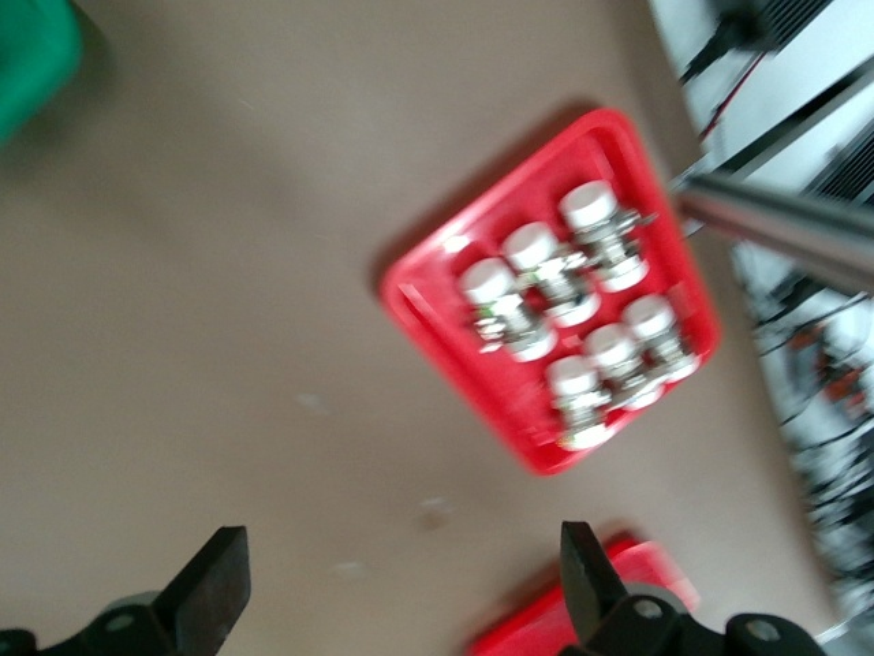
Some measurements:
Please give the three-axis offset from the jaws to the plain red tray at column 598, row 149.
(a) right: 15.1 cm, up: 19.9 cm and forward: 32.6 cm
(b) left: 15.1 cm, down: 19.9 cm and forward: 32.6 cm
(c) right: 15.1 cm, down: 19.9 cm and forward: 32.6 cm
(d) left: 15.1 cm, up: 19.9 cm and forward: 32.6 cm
(a) right: 15.1 cm, up: 19.9 cm and forward: 32.6 cm
